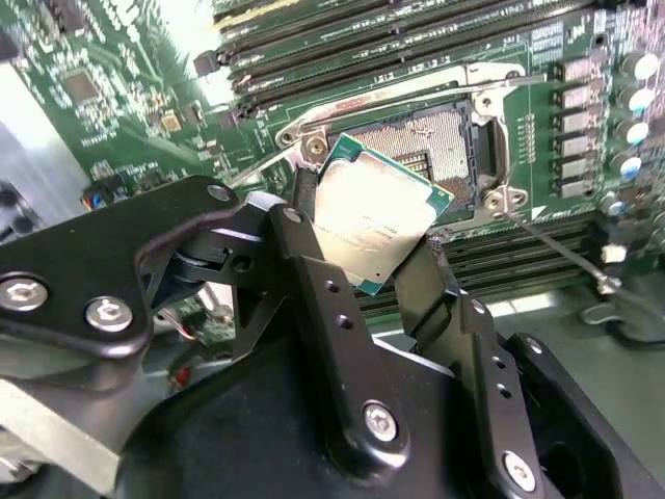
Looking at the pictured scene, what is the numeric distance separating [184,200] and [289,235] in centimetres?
2.6

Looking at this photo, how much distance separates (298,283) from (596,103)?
15.2cm

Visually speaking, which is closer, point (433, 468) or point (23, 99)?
point (433, 468)

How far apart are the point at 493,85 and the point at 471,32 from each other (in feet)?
0.07

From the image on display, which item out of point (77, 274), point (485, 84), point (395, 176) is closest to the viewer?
point (77, 274)

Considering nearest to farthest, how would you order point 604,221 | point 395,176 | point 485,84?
1. point 395,176
2. point 485,84
3. point 604,221

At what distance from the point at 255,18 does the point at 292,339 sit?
0.410 feet

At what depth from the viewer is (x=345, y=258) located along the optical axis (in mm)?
156

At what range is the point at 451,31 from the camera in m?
0.15

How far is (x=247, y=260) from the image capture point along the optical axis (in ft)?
0.35

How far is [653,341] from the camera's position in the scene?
0.18 m

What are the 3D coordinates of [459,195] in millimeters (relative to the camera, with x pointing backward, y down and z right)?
(-187, -23, 59)

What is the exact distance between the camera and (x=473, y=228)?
0.657 feet

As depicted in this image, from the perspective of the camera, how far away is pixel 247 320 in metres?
0.10

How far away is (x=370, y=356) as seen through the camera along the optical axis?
0.07 metres

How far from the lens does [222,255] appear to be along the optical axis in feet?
0.34

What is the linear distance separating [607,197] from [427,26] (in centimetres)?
11.5

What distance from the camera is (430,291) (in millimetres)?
132

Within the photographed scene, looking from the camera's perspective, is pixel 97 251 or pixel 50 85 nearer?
pixel 97 251

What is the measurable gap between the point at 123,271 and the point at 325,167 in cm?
8.2

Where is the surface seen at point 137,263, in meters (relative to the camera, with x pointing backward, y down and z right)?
(-0.073, 0.003, -0.034)

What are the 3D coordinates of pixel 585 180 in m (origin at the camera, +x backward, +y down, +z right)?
(-0.183, -0.030, 0.114)

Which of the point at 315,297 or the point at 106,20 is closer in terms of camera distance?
the point at 315,297
